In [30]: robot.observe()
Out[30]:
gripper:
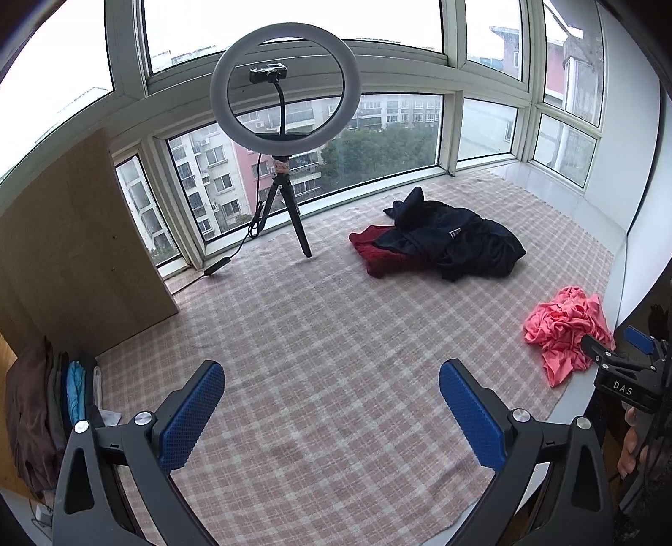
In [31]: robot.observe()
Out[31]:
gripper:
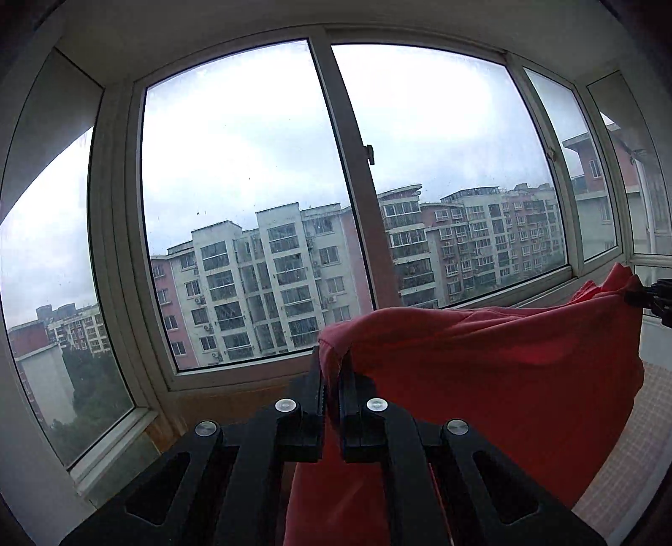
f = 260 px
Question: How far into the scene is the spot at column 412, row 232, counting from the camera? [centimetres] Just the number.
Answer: 64.6

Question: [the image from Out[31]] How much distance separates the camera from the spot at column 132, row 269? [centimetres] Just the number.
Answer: 49.8

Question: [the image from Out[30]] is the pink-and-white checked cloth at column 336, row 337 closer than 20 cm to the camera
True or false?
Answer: false

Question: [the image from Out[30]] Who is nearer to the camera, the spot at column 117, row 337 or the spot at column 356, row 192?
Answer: spot at column 117, row 337

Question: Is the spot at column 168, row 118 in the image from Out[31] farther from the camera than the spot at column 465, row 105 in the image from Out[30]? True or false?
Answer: false

